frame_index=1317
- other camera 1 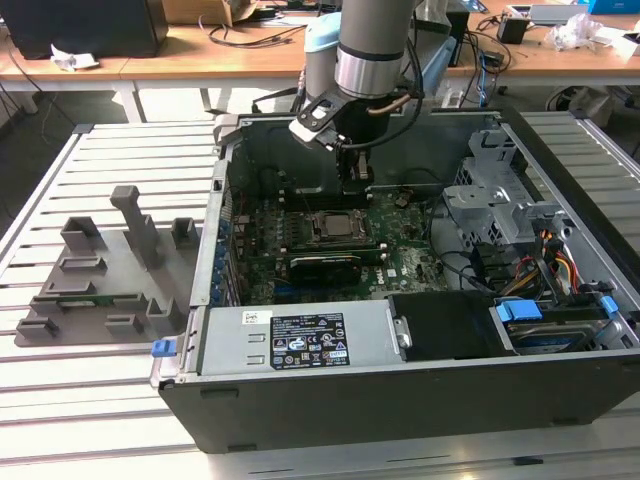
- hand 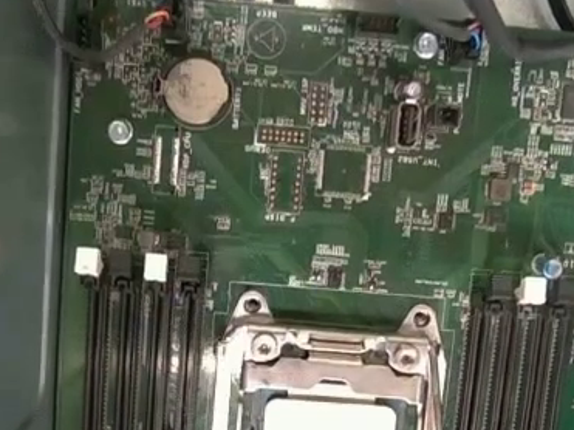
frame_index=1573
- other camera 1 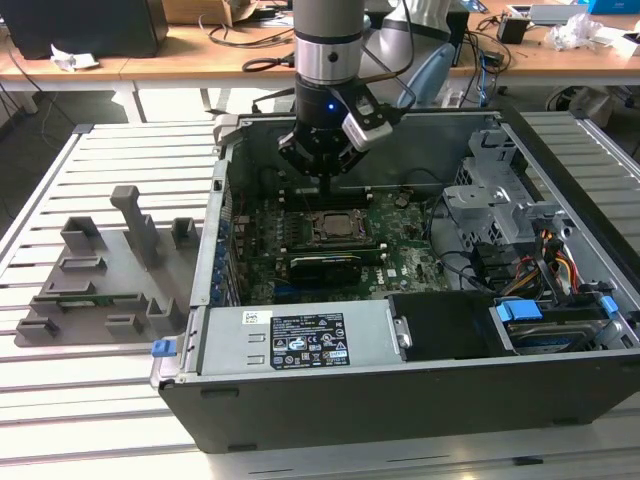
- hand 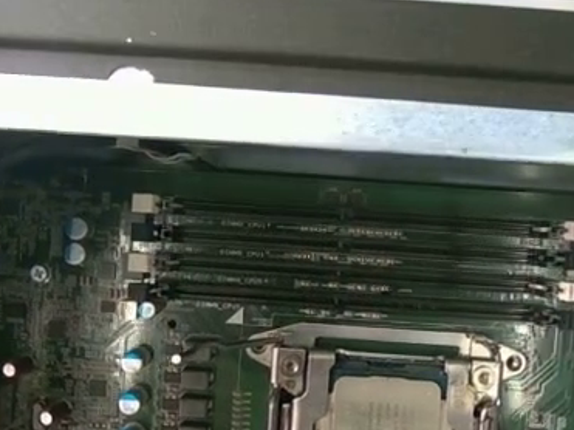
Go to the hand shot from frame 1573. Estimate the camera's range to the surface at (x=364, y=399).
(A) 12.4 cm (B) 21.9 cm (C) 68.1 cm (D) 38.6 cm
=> B
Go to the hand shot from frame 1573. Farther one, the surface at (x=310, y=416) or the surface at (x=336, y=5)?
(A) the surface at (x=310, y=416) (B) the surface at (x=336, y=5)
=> A
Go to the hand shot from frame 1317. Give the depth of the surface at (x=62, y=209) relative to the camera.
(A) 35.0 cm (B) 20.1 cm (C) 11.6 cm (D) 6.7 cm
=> B
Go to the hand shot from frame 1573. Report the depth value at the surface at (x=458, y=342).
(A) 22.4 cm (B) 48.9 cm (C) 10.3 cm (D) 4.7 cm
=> A
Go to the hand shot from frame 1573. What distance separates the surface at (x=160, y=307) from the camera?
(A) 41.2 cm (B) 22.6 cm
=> B
